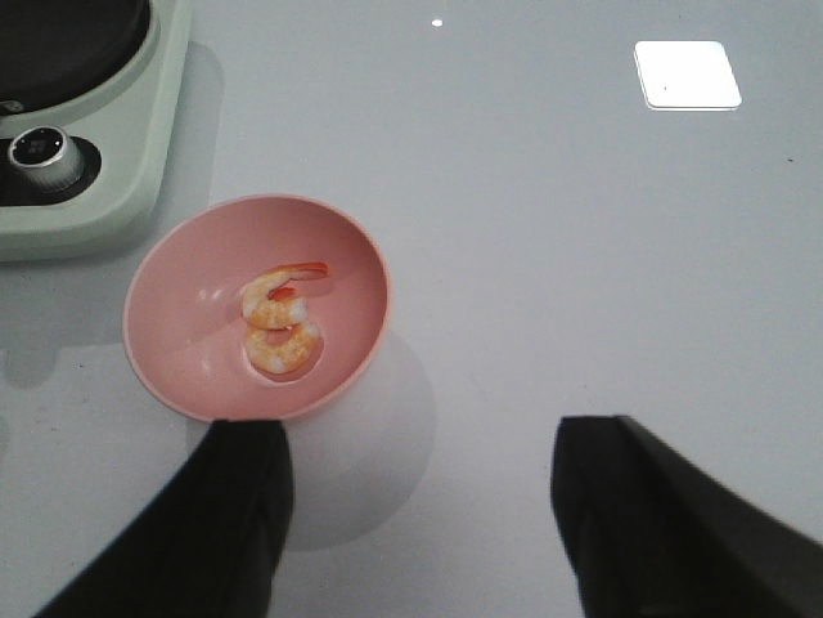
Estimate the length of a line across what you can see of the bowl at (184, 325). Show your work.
Physical span ~ 13.2 cm
Opposite edges: (124, 309), (389, 304)
Apparent span = sqrt((389 - 124)**2 + (309 - 304)**2) = 265 px
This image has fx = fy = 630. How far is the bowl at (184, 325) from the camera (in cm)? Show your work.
Depth = focal length * physical span / apparent span = 630 * 13.2 / 265 = 31.4 cm
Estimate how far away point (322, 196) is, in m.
0.430
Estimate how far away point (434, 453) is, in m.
0.342
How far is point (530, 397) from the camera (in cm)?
35.7
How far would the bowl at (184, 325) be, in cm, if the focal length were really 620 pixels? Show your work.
Depth = focal length * physical span / apparent span = 620 * 13.2 / 265 = 30.9 cm
